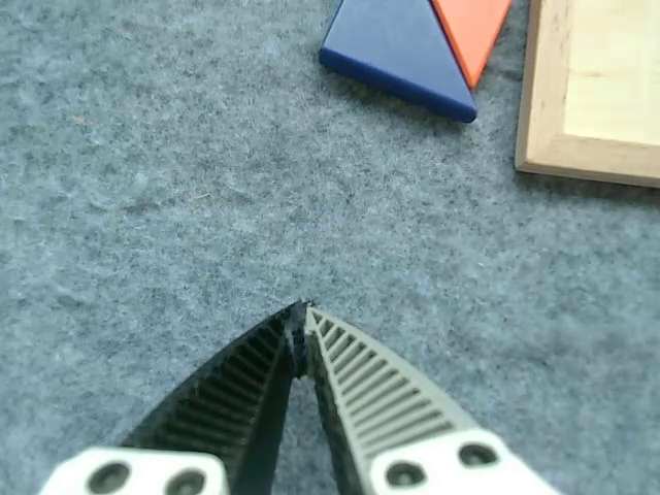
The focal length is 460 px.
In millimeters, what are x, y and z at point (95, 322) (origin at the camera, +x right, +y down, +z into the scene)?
(-67, 20, 134)

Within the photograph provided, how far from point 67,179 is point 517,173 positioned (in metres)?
0.133

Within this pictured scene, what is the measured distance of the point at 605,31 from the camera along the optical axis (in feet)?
0.441

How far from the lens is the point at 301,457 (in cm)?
13.1

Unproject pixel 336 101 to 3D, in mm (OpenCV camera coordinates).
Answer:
(3, -45, 140)

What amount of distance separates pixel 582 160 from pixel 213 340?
0.114m

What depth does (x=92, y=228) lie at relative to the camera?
13.8cm

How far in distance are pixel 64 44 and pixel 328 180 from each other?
0.093 meters

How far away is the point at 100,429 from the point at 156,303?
0.038m

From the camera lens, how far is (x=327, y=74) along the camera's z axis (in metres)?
0.143

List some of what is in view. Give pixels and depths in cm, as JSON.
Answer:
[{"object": "dark blue triangle", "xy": [398, 47], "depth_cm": 13.4}]

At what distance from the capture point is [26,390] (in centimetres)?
13.2

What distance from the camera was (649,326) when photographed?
130mm

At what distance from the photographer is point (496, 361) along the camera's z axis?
130 millimetres

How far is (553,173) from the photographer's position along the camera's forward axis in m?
0.132
